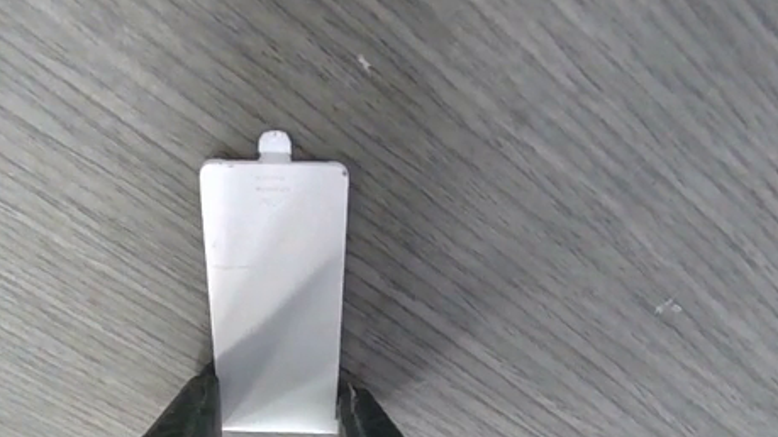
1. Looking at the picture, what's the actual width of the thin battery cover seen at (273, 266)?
Just about 2.4 centimetres.
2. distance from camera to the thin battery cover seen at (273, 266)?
About 13.0 centimetres.
